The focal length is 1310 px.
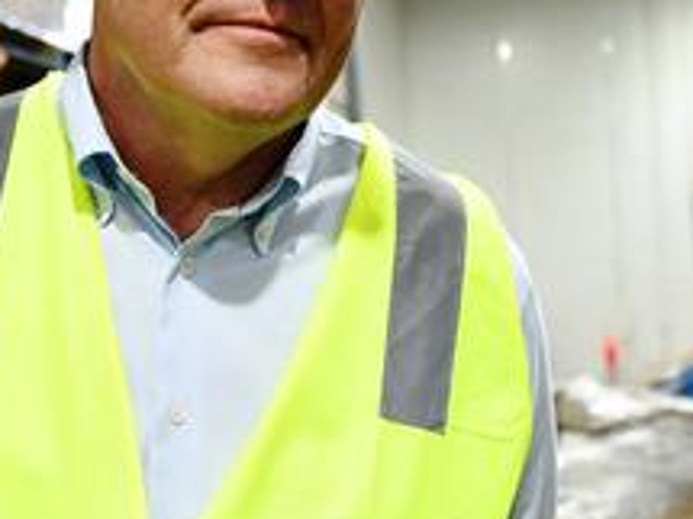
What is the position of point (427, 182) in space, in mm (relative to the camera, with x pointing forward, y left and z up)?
(1636, -101, 97)

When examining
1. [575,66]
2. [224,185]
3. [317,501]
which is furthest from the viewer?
[575,66]

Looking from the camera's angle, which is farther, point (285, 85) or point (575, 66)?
point (575, 66)

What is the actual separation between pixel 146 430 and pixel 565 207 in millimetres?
15126

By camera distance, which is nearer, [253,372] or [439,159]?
[253,372]

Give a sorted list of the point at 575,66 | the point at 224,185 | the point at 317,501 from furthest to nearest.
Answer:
the point at 575,66 > the point at 224,185 > the point at 317,501

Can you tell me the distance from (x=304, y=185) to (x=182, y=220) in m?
0.16

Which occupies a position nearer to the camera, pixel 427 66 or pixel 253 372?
pixel 253 372

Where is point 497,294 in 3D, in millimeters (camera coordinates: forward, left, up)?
(1530, -176, -41)

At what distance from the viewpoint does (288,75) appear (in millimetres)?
1458

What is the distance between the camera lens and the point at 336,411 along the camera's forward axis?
140 cm

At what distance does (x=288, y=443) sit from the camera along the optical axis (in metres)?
1.37

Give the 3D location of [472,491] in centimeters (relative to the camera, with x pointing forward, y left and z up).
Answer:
(143, -14, -25)

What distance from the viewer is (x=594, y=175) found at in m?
16.2

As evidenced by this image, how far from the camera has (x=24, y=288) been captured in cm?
140

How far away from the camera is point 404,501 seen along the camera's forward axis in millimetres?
1376

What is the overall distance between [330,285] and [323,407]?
0.14 m

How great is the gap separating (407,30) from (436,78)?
75 cm

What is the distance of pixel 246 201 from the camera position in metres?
1.57

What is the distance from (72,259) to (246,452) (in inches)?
11.3

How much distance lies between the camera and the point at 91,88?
160 centimetres

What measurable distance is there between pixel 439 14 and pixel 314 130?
15.4 m

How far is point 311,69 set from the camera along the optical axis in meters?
1.49
